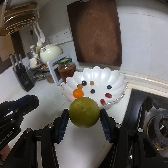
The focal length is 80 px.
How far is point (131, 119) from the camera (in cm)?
22.3
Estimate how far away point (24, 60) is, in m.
0.581
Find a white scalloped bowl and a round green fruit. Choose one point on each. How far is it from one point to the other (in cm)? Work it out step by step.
White scalloped bowl: pixel (115, 77), depth ≈ 37.3 cm
Round green fruit: pixel (84, 112), depth ≈ 9.8 cm
Offset in the image plane ≈ 17.7 cm
Depth offset = 37.3 - 9.8 = 27.5 cm
Straight-line distance = sqrt(offset in the image plane^2 + depth offset^2) = sqrt(17.7^2 + 27.5^2) = 32.7 cm
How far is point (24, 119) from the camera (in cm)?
30.1
